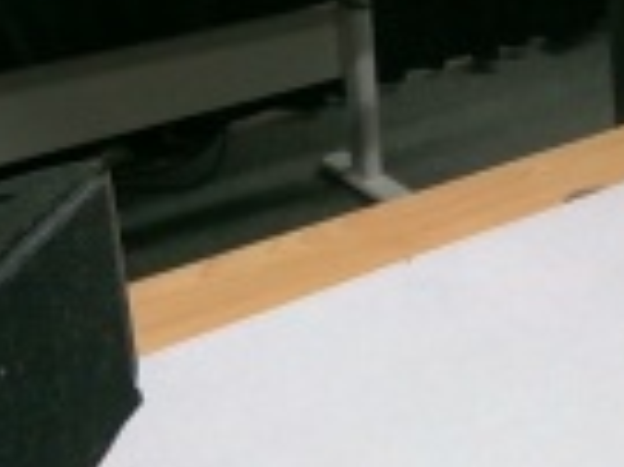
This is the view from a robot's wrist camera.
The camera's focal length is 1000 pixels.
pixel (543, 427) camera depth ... 0.386 meters
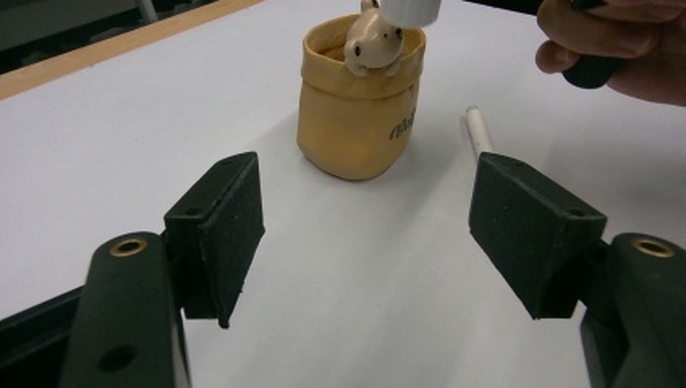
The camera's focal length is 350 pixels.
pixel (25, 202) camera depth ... 0.216 meters
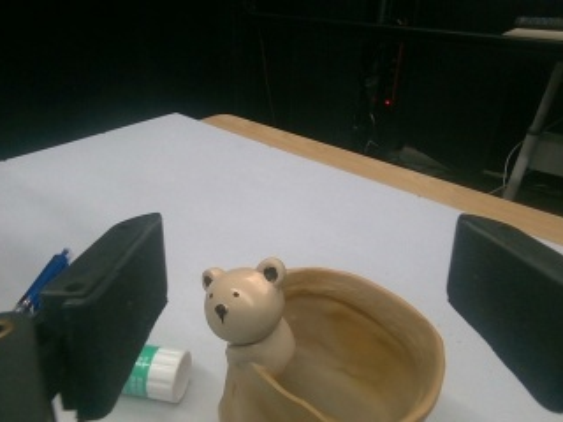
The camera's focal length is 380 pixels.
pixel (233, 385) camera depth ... 0.145 meters
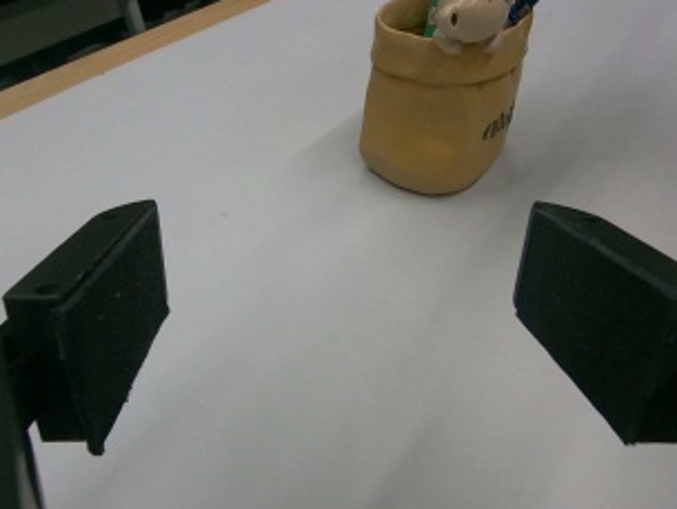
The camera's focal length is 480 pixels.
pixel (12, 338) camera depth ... 0.069 meters
